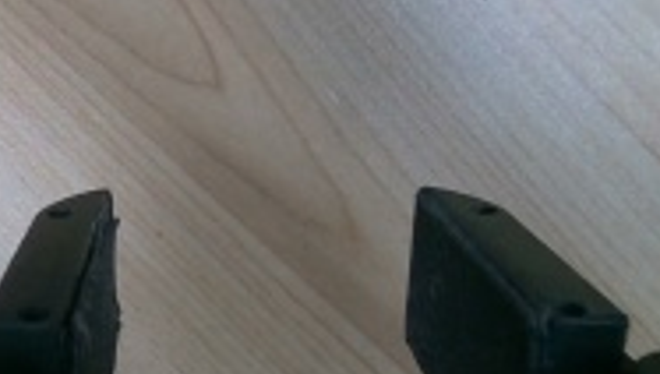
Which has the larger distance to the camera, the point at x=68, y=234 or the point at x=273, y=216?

the point at x=273, y=216

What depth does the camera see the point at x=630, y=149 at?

16.5 cm

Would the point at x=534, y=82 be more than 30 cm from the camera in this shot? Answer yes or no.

no

